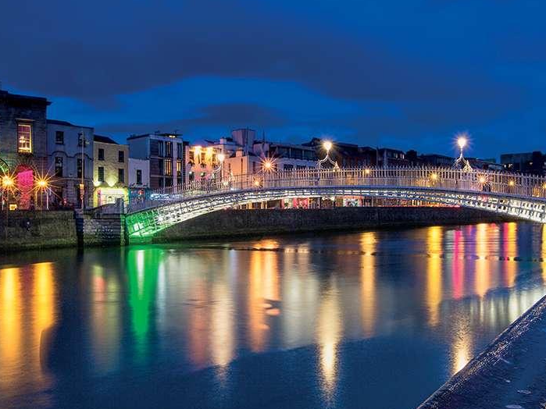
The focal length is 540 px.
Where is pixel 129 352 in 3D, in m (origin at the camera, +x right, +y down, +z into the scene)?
(-2.70, 2.78, 10.06)

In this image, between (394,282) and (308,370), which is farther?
(394,282)

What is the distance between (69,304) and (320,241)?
2571 cm

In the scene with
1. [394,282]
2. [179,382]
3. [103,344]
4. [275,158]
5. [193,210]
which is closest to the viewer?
[179,382]

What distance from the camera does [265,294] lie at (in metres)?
16.8

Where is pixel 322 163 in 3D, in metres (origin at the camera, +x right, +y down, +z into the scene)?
(6.35, -5.18, 68.52)

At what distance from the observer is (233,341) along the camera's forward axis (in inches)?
423

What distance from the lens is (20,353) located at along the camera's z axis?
9930 millimetres

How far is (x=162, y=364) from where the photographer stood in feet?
30.3

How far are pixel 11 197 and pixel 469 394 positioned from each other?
3915 centimetres

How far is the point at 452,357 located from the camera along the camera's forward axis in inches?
369

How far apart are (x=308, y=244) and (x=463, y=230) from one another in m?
25.3

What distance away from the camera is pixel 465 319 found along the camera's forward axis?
12.7 m

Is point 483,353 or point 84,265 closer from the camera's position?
point 483,353

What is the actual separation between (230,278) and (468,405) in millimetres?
18643

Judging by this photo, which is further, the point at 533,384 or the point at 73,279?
the point at 73,279

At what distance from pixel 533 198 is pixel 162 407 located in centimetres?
2243

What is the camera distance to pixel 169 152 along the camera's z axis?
55.9 m

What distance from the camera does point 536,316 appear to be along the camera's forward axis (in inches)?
158

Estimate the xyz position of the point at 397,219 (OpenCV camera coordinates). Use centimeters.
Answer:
(1339, 166, 5803)

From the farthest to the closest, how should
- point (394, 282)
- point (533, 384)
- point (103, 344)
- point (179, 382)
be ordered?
point (394, 282), point (103, 344), point (179, 382), point (533, 384)

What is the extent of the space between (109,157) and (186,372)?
3972 centimetres

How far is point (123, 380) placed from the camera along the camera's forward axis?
835 centimetres
